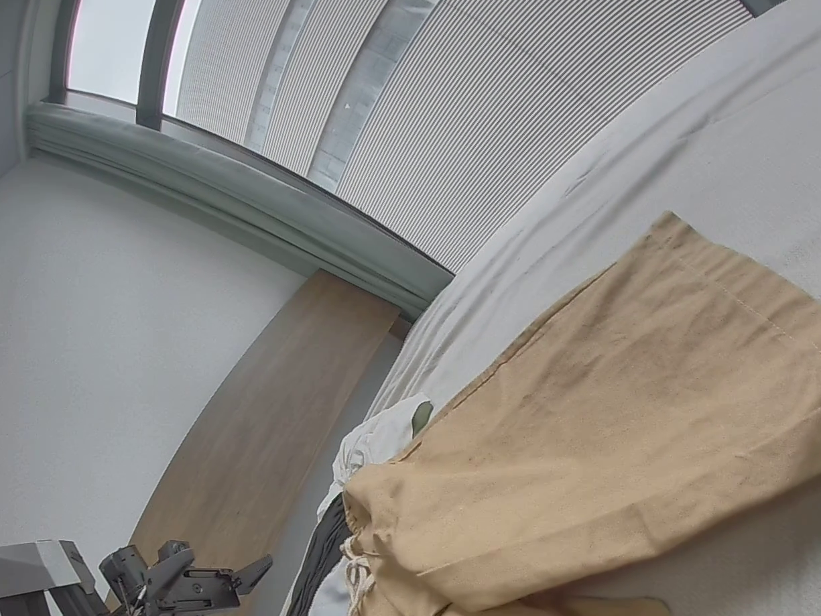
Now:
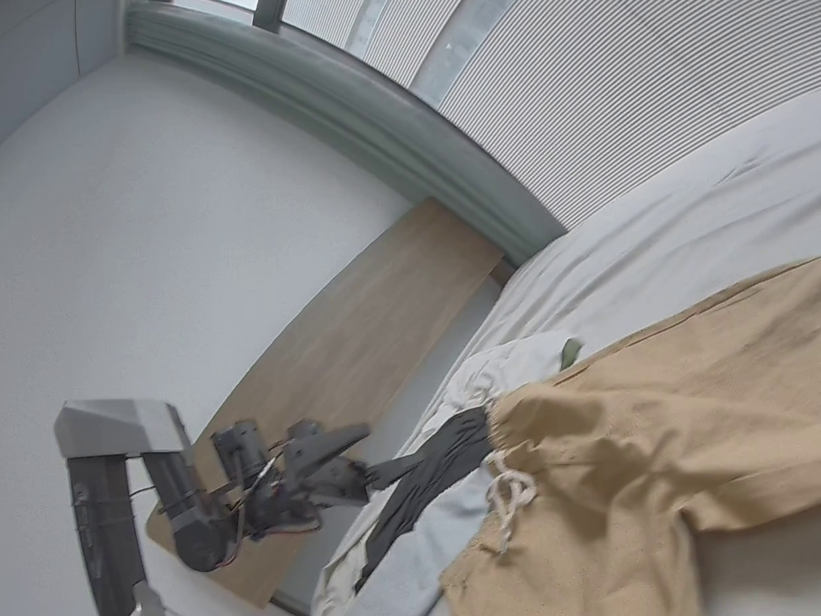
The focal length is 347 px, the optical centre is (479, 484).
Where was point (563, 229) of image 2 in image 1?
[450, 276]
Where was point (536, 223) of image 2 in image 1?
[421, 276]
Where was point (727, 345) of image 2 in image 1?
[515, 397]
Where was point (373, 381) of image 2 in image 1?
[284, 463]
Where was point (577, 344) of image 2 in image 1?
[429, 407]
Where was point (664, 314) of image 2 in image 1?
[484, 367]
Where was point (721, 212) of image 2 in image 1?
[547, 238]
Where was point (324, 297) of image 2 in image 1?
[226, 388]
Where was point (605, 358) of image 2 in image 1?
[436, 424]
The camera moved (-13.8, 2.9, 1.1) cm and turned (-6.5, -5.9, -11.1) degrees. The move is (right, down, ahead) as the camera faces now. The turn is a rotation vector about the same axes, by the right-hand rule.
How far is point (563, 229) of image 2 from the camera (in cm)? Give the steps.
Match in image 1: (450, 276)
Lens distortion: too large to triangulate
Estimated depth ≈ 108.7 cm
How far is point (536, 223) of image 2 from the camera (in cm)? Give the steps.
Match in image 1: (421, 276)
Lens distortion: too large to triangulate
Estimated depth ≈ 109.6 cm
